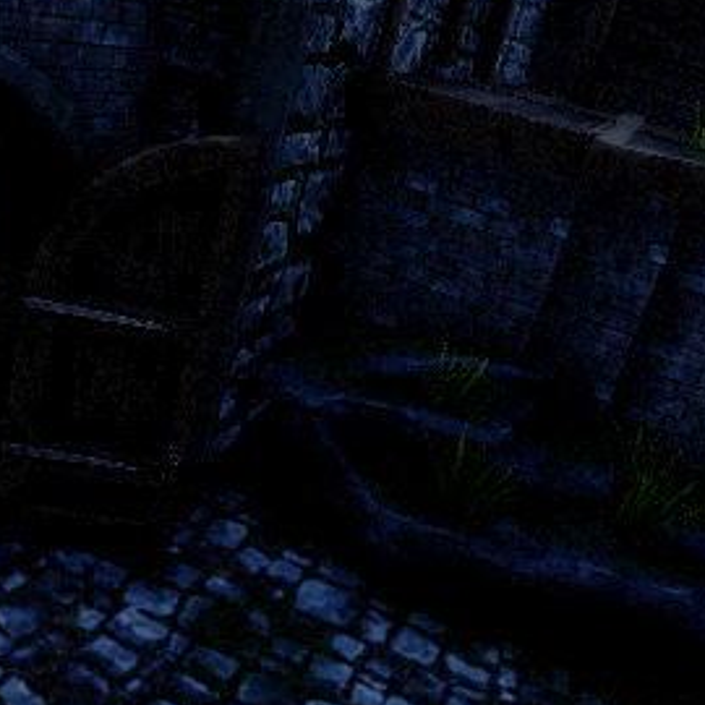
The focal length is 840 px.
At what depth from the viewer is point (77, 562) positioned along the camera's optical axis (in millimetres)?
6697

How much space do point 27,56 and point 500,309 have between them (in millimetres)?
5178

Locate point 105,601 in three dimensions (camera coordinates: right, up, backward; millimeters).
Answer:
(-1864, -1814, -6420)

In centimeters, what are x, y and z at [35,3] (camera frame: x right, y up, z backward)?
(-198, 219, -488)

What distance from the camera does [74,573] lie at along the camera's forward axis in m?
6.59

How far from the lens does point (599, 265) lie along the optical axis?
835 centimetres

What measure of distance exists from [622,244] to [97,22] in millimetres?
5298

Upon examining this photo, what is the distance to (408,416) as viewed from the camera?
7.51 meters

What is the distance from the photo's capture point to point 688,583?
7.15 meters

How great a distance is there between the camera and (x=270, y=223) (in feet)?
23.7

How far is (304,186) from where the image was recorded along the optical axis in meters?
7.66

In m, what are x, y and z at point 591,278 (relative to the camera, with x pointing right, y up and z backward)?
(2.35, 0.80, -8.41)

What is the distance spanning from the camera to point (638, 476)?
7.89 metres

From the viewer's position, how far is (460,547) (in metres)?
7.06
